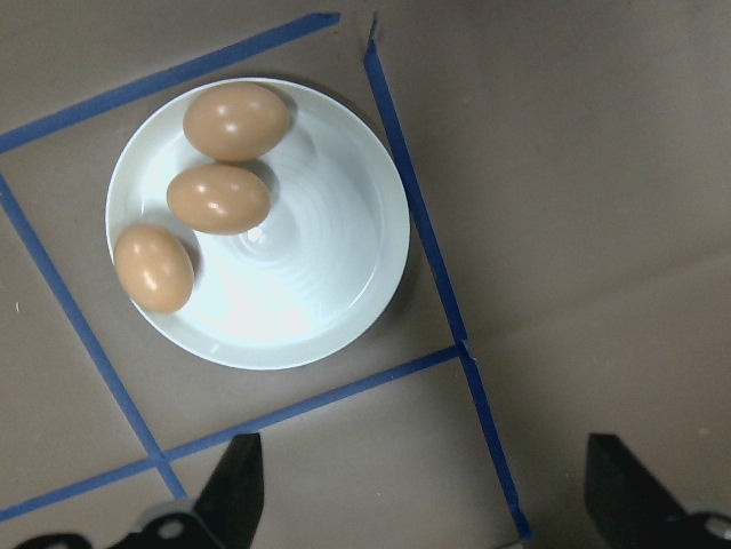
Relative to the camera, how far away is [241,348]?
359 millimetres

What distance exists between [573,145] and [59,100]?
0.315 m

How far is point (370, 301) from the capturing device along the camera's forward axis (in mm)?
356

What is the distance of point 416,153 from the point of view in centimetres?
33.5

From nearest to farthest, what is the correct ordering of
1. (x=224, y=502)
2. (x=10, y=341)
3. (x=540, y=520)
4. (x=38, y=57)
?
(x=224, y=502)
(x=38, y=57)
(x=10, y=341)
(x=540, y=520)

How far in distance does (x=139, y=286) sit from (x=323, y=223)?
0.117 meters

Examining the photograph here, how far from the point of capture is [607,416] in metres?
0.409

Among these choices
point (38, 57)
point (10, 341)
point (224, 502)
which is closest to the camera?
point (224, 502)

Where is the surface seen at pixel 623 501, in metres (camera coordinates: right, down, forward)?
(0.056, 0.050, 0.117)

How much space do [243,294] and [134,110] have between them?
12.9cm

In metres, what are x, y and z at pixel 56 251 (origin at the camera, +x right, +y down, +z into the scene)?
(-0.199, -0.015, 0.334)

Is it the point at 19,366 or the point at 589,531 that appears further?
the point at 589,531

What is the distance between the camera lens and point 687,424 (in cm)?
41.7

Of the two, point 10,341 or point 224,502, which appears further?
point 10,341

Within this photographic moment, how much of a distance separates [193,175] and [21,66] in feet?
0.384

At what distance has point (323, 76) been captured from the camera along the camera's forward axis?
31.6 cm

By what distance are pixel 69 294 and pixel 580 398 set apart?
37.0 cm

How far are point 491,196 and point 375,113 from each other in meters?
0.093

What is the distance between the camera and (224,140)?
0.295 m

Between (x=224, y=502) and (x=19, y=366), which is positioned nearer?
(x=224, y=502)

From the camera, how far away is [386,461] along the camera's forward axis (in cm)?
40.4

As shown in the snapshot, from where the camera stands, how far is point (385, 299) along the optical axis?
35.4cm

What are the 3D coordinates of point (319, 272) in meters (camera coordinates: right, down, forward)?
(-0.034, -0.001, 0.350)
